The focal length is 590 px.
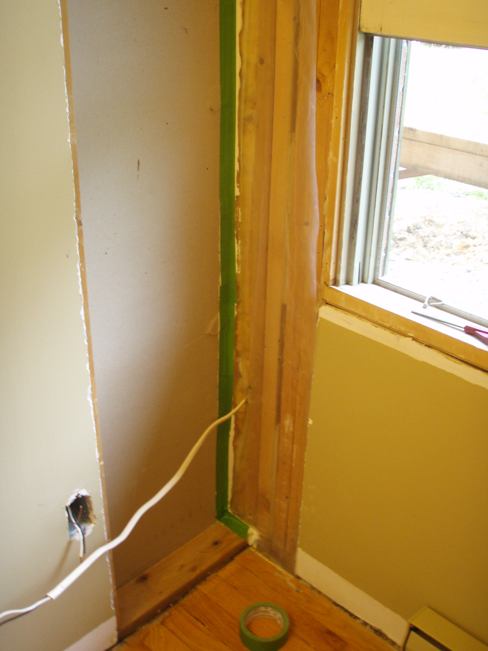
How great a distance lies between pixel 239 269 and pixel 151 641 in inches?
43.3

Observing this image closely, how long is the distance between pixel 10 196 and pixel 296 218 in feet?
2.29

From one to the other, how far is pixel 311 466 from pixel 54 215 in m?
1.02

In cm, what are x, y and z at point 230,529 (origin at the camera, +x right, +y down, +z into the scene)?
(-5, 72, 206)

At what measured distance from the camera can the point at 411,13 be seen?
1.17 meters

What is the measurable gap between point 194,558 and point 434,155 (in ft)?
4.68

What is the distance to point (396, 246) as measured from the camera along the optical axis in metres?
1.52

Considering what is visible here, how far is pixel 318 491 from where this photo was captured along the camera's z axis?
1.73 m

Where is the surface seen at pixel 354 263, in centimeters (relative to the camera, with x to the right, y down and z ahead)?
(28, -16, 152)

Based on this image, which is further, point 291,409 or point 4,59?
point 291,409

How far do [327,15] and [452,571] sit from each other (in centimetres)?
135

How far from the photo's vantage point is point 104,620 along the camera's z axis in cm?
158

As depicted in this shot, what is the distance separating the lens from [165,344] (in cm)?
166

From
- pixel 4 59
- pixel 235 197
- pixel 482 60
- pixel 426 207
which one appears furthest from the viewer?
pixel 235 197

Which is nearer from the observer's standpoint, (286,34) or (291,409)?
(286,34)

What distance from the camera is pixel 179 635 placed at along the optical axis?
5.55ft

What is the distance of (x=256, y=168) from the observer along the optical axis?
1560 mm

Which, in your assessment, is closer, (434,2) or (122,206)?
(434,2)

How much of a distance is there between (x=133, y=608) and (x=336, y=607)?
0.61m

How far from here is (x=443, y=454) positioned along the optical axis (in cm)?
139

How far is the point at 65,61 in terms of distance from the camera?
43.2 inches

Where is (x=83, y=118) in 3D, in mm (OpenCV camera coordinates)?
(-355, -457, 1296)

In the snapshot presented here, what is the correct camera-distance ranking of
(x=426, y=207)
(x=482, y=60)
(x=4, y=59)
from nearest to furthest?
(x=4, y=59)
(x=482, y=60)
(x=426, y=207)
